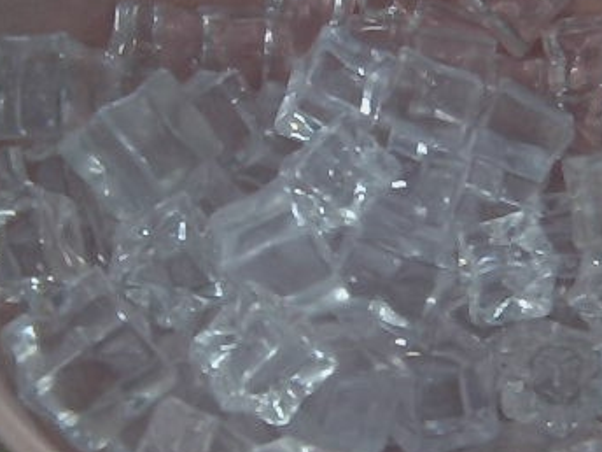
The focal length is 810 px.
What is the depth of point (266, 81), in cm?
21.9
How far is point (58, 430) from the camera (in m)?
0.132
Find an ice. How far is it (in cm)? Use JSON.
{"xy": [90, 368], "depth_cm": 14.8}
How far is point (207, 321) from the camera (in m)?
0.164
